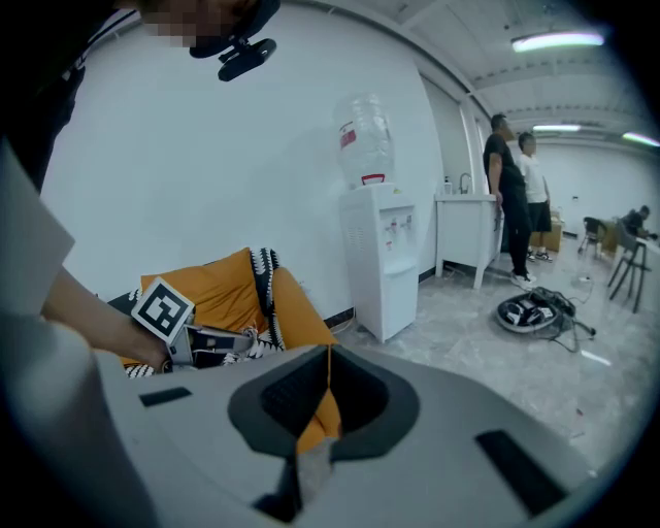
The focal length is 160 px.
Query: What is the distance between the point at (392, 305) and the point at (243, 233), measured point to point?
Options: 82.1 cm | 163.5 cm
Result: 82.1 cm
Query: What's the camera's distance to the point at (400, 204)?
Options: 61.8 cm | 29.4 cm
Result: 61.8 cm
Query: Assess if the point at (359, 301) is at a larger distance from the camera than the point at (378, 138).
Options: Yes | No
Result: Yes
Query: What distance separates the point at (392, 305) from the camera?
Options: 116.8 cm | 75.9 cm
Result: 75.9 cm
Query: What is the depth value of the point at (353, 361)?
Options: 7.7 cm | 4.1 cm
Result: 7.7 cm
